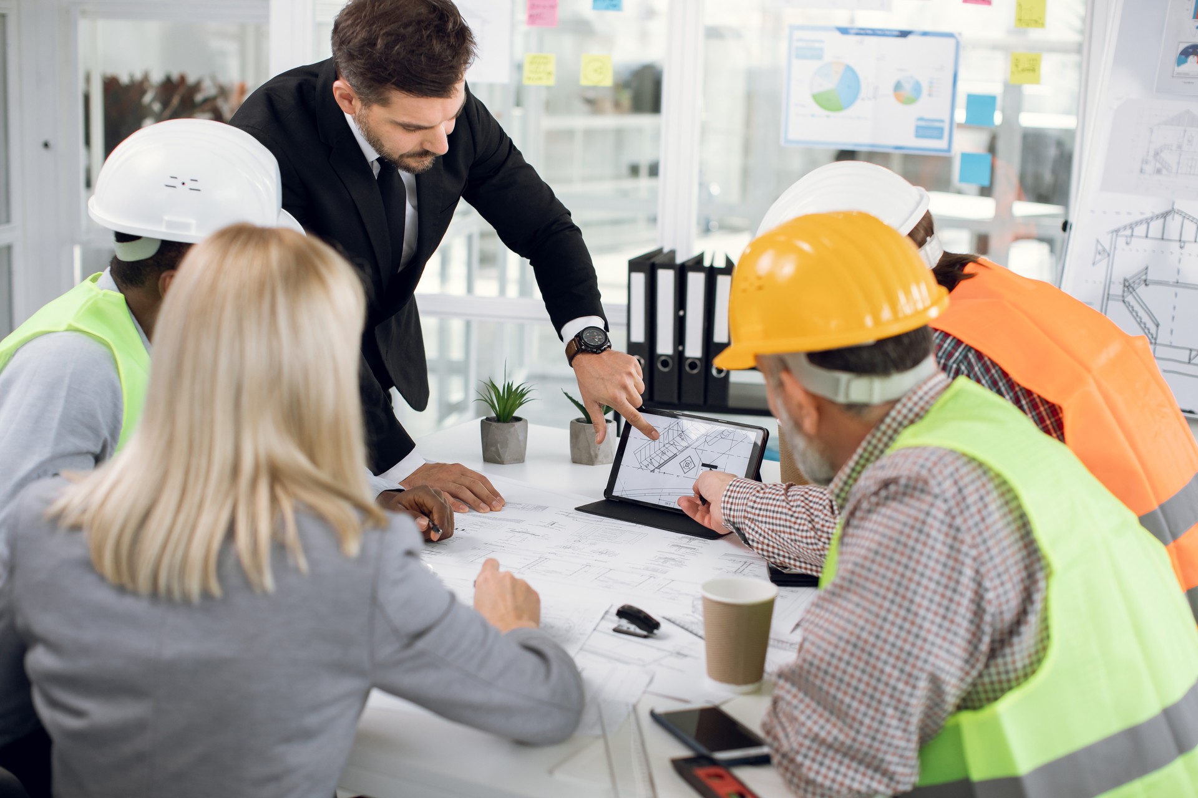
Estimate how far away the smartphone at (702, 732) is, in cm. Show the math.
Edge pixels: (651, 711), (769, 761)
True size across the view ≈ 13.6 cm
Apparent size = √((769 − 651)² + (761 − 711)²) = 128 px
Focal length ≈ 1040 px
Distance = focal length × true size / apparent size = 1040 × 13.6 / 128 = 110.5 cm
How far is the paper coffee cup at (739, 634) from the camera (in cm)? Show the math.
Edge pixels: (750, 577), (731, 691)
True size across the view ≈ 13.3 cm
Apparent size = √((750 − 731)² + (691 − 577)²) = 116 px
Distance = focal length × true size / apparent size = 1040 × 13.3 / 116 = 119.2 cm
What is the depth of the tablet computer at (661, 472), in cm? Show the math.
Edge pixels: (616, 448), (760, 479)
True size across the view ≈ 26.4 cm
Apparent size = √((760 − 616)² + (479 − 448)²) = 147 px
Distance = focal length × true size / apparent size = 1040 × 26.4 / 147 = 186.8 cm
